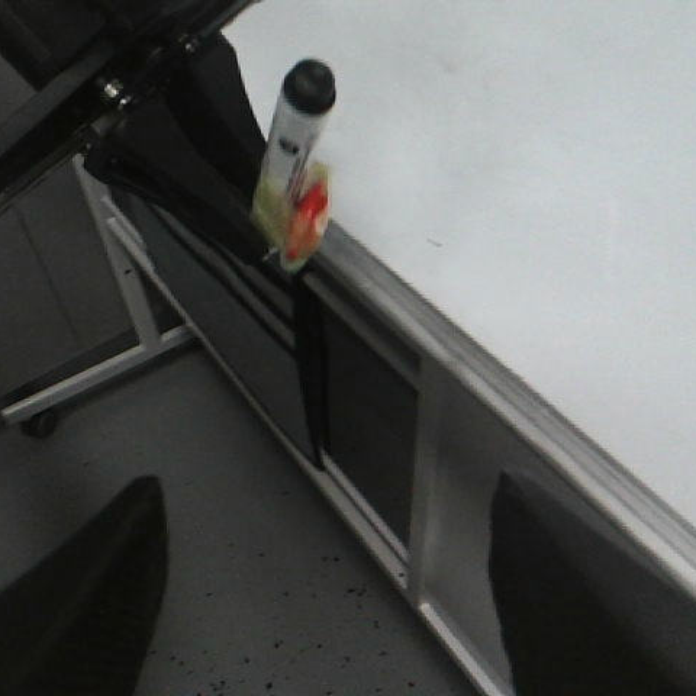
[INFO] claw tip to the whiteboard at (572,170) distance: 0.24 meters
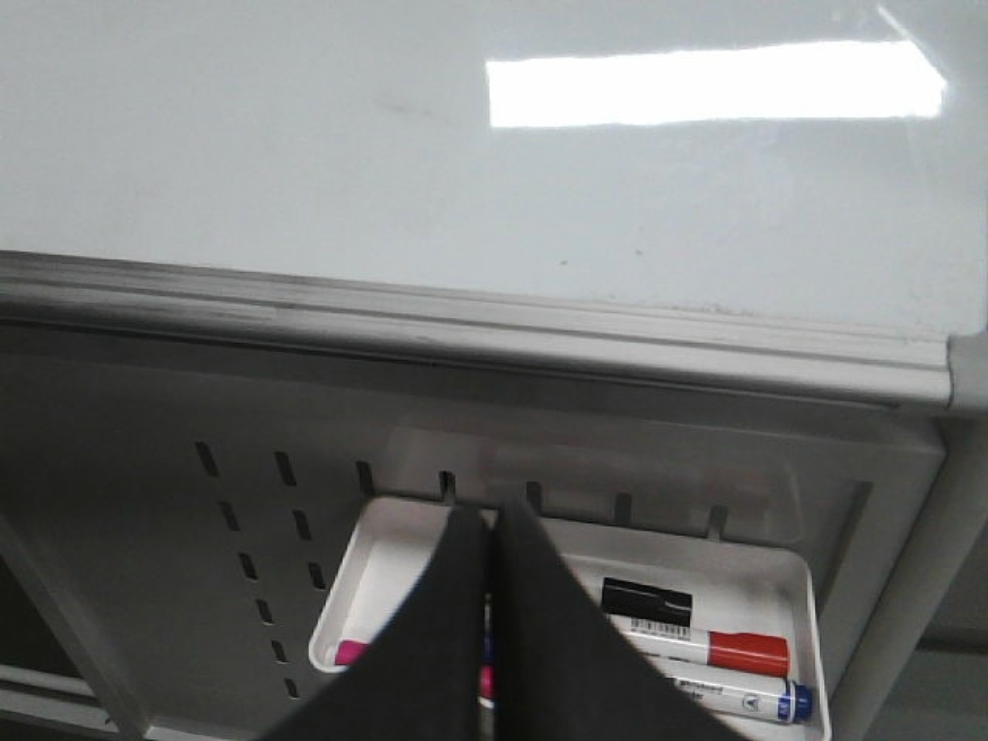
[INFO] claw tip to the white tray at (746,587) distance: 0.25 meters
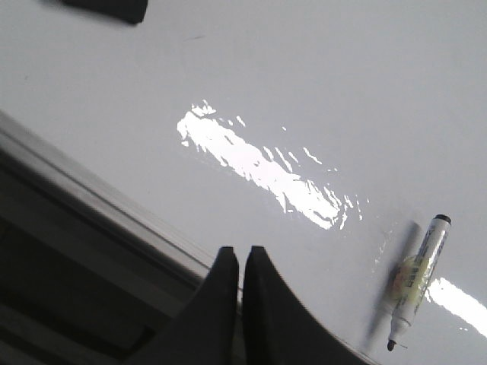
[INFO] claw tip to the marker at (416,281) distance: 0.25 meters
